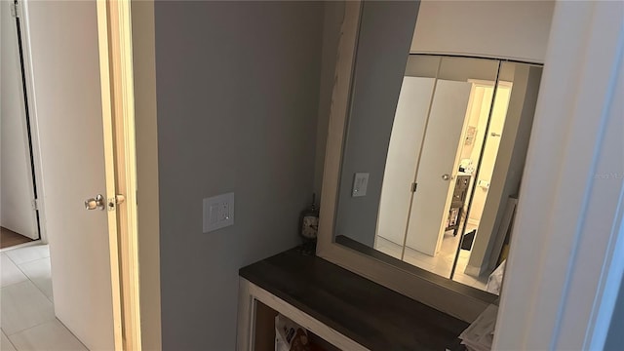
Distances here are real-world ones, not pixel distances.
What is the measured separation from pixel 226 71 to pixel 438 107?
643mm

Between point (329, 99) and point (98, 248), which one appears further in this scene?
point (98, 248)

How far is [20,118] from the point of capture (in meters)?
3.14

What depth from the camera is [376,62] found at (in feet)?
4.64

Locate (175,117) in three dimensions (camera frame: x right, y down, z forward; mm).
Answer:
(-372, -158, 1122)

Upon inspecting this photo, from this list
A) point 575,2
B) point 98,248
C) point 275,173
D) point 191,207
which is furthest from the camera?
point 98,248

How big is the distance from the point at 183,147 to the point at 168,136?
0.19 feet

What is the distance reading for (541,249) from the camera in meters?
0.44

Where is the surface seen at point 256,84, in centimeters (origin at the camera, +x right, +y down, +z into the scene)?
(-17, -29, 131)

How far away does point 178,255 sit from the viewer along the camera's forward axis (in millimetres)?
1234

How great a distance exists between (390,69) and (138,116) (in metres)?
0.80

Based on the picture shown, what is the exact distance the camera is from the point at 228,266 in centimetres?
139

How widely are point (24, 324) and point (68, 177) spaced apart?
41.5 inches

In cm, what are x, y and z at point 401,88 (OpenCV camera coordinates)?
(29, -28, 134)

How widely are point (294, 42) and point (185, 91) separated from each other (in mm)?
456

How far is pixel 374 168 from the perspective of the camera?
1.45m

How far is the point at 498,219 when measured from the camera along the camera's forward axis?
3.70 feet

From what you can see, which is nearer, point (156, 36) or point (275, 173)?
point (156, 36)

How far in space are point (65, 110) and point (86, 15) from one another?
1.54 feet

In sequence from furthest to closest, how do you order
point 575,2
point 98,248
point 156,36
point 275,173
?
point 98,248, point 275,173, point 156,36, point 575,2

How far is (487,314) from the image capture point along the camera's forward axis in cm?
102

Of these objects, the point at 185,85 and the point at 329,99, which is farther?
the point at 329,99

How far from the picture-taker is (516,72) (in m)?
1.07
